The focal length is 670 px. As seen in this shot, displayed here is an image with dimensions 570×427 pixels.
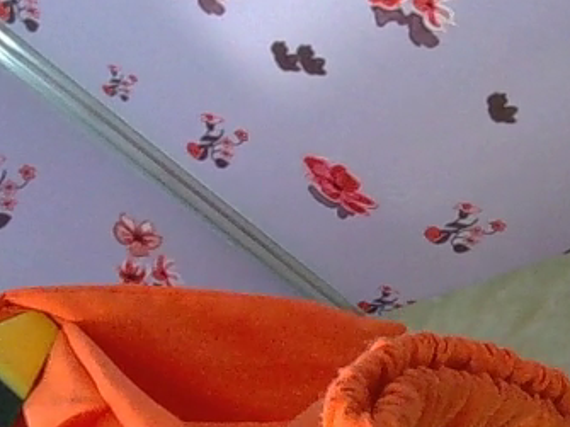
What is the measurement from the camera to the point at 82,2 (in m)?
0.825

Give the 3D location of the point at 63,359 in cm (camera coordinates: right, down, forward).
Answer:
(-9.7, 6.5, 29.9)

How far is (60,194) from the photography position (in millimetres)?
907

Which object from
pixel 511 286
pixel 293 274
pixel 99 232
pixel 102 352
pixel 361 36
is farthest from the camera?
pixel 293 274

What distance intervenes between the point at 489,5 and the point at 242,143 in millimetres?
392

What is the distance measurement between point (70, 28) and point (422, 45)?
0.454 m

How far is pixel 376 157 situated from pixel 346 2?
208 mm

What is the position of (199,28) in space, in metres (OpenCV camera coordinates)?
(-0.095, -0.211, 0.781)

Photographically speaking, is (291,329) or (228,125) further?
(228,125)

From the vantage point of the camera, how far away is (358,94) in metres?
0.757

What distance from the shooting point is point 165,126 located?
3.075 feet

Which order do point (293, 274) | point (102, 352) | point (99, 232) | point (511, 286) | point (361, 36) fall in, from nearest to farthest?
point (102, 352)
point (361, 36)
point (511, 286)
point (99, 232)
point (293, 274)

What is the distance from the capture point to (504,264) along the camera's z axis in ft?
2.824

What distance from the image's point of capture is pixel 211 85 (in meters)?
0.845

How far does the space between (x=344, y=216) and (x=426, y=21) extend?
34.2 cm

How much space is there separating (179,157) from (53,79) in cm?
19.4

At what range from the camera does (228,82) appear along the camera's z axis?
827mm

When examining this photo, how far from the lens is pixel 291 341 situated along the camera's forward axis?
31.6 cm

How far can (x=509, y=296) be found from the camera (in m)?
0.829

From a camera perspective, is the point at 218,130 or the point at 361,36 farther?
the point at 218,130

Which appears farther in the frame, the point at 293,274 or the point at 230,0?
the point at 293,274

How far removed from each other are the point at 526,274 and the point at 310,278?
0.353 metres

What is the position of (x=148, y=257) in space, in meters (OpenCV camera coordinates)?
(-0.188, 0.063, 0.948)
